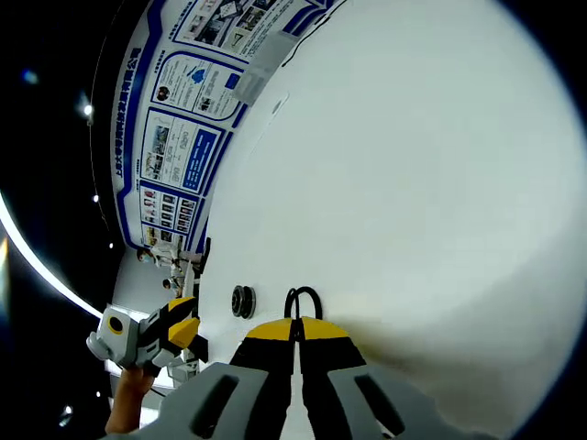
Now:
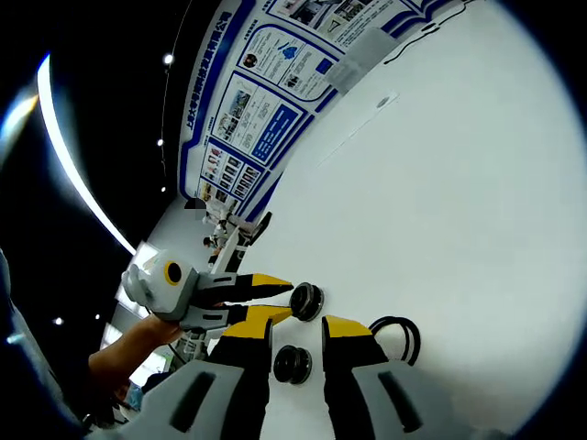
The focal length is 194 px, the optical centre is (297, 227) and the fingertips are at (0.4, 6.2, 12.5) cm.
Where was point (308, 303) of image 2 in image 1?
[242, 302]
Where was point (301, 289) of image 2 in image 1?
[235, 292]
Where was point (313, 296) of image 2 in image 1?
[245, 295]
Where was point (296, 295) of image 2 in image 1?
[233, 298]
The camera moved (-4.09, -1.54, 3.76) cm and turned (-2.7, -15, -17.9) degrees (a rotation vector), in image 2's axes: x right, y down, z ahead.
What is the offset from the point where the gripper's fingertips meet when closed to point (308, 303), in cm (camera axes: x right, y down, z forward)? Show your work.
In image 1: (242, 302)
Lens distortion: too large to triangulate
Depth by eye ≈ 18.6 cm
Right of the camera ≈ 1.2 cm
Down from the camera ≈ 7.8 cm
Offset = (right, down, depth) − fingertips = (1.2, 7.8, 18.6) − (0.4, 6.2, 12.5) = (0.8, 1.6, 6.1) cm
If I closed now, would that point be between the fingertips? no
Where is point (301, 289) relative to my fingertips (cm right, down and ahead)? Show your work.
In image 1: (235, 292)
Lens distortion: too large to triangulate
Depth by eye ≈ 20.7 cm
Right of the camera ≈ 0.5 cm
Down from the camera ≈ 6.9 cm
Offset = (right, down, depth) − fingertips = (0.5, 6.9, 20.7) − (0.4, 6.2, 12.5) = (0.1, 0.7, 8.2) cm
If I closed now, would that point be between the fingertips? no
